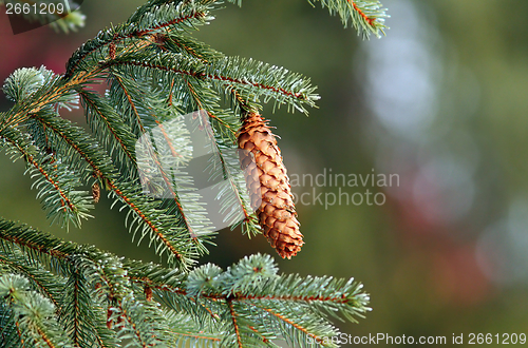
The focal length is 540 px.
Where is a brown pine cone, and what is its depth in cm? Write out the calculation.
Position in the image: (270, 187)
Opposite edges: (249, 114), (290, 257)
Size in pixels = sqrt((290 - 249)^2 + (257 - 114)^2) = 149 px
Real size ≈ 11.8 cm
Distance from the camera = focal length * real size / size in pixels = 540 * 11.8 / 149 = 42.8 cm
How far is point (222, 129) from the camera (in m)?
0.428
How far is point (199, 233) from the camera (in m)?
0.436
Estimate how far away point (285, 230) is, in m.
0.424
